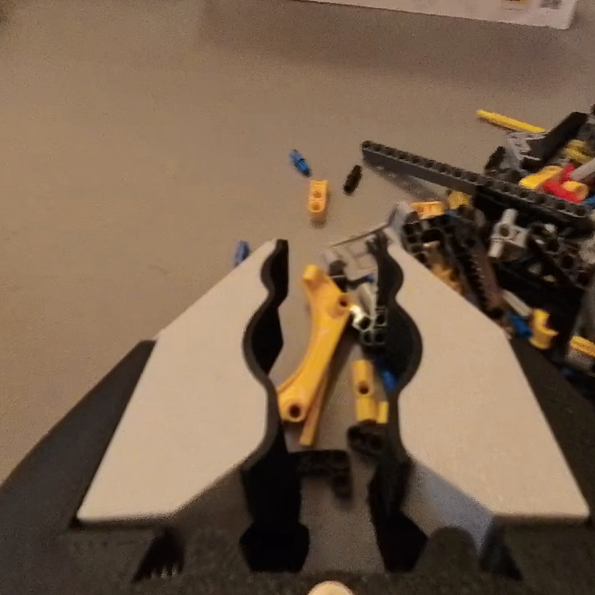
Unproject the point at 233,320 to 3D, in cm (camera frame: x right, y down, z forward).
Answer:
(-1.3, 0.5, 10.1)

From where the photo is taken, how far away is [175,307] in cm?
21.9

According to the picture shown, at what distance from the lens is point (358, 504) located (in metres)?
0.163

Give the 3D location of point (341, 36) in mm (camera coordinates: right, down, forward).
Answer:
(32, -177, 312)

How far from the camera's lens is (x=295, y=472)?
16.7cm

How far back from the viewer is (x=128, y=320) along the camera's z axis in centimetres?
21.9

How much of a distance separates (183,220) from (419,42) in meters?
0.197

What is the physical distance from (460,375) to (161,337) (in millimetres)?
60

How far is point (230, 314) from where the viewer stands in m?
0.103

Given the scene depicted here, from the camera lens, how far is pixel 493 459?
0.068m

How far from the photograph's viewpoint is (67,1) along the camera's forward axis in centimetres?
38.2

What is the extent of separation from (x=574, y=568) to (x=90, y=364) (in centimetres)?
19.8

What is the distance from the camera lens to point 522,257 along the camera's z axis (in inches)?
6.74

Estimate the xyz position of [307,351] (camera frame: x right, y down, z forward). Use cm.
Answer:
(0.5, 2.4, 19.7)

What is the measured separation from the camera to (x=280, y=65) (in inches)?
12.01
